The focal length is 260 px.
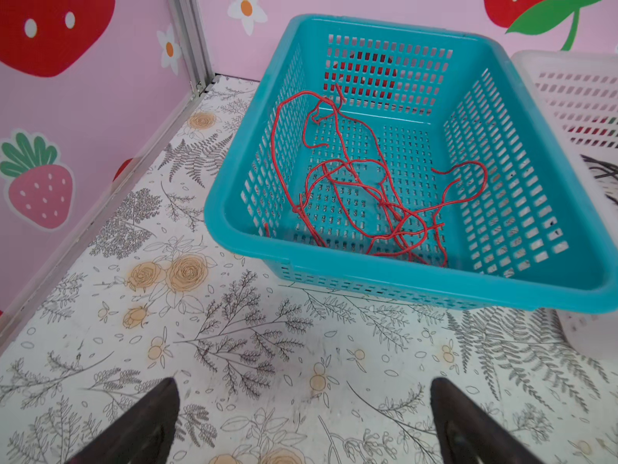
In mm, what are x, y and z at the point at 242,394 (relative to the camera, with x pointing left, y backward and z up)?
(52, -201, -121)

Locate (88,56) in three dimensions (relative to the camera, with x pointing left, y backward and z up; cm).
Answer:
(25.3, -30.6, 18.8)

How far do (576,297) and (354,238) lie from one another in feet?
0.568

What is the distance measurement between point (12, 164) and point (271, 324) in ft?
0.942

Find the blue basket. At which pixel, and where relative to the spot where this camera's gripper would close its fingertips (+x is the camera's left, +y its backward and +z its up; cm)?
[428, 283], offset (-6.8, -5.3, 2.8)

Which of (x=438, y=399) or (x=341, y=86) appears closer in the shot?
(x=438, y=399)

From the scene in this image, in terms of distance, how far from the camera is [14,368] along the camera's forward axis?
203 millimetres

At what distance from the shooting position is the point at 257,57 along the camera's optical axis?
46.6 centimetres

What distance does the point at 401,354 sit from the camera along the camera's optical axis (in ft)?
0.732

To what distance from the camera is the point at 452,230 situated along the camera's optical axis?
292 millimetres

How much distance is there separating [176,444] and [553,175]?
341 mm

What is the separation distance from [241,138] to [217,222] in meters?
0.078

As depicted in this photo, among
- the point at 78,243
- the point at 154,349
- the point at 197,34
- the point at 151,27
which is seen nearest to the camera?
the point at 154,349

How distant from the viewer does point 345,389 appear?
0.206 meters

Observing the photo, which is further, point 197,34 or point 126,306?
point 197,34

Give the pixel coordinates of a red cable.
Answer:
(352, 176)

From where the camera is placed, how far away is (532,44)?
377 millimetres

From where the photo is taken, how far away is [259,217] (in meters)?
0.225

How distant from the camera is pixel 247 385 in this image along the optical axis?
0.204 metres
